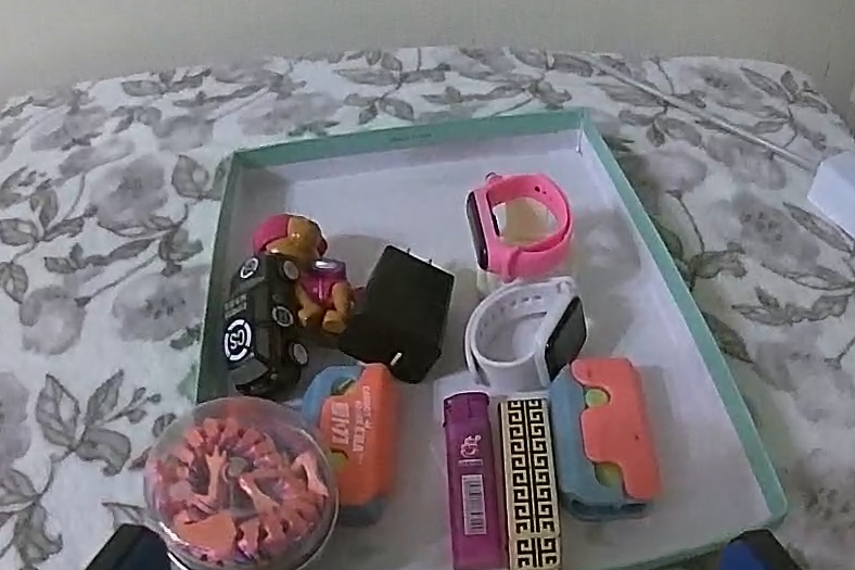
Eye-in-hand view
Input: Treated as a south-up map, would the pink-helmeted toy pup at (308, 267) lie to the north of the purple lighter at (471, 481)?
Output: No
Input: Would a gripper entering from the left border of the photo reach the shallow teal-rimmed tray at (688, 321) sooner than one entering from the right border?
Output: No
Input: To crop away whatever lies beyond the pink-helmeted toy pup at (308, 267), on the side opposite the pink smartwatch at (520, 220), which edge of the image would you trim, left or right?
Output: Left
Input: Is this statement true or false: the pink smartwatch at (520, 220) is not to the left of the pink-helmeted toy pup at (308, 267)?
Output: True
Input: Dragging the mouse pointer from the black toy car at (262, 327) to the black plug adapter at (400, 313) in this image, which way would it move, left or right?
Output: Right
